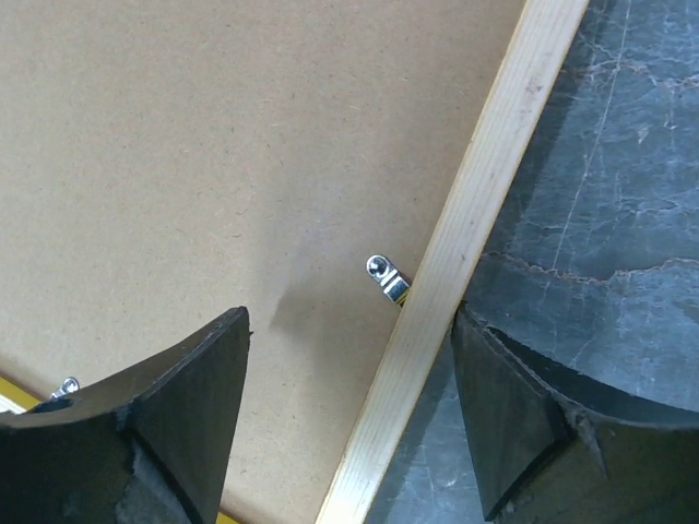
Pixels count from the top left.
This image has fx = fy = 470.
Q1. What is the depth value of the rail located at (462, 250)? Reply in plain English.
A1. Around 5.2 in.

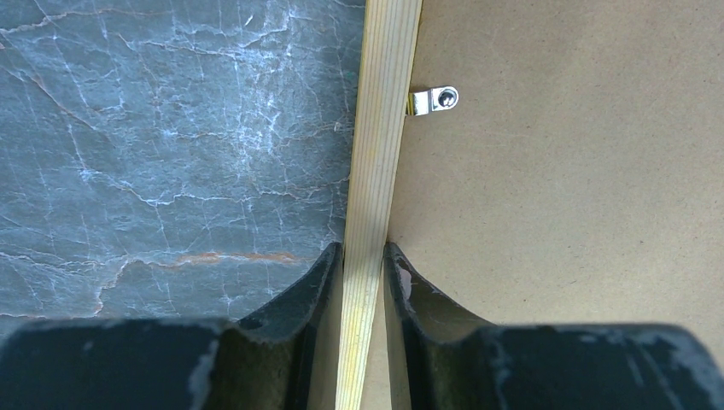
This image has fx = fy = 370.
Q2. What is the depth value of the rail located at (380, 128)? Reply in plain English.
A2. Around 4.9 in.

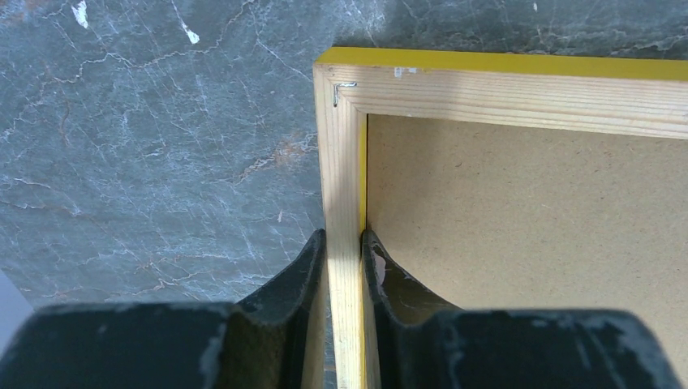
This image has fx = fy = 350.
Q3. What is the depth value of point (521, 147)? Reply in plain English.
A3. Around 4.7 in.

